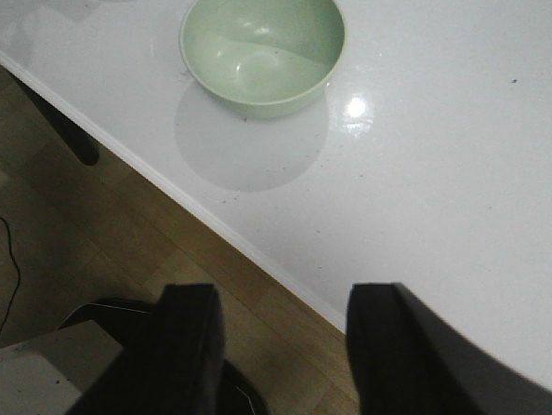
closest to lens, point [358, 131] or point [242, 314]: point [358, 131]
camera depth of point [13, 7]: 456 mm
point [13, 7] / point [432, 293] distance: 477 mm
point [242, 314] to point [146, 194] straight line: 411 mm
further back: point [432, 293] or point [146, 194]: point [146, 194]
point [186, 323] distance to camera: 94 mm
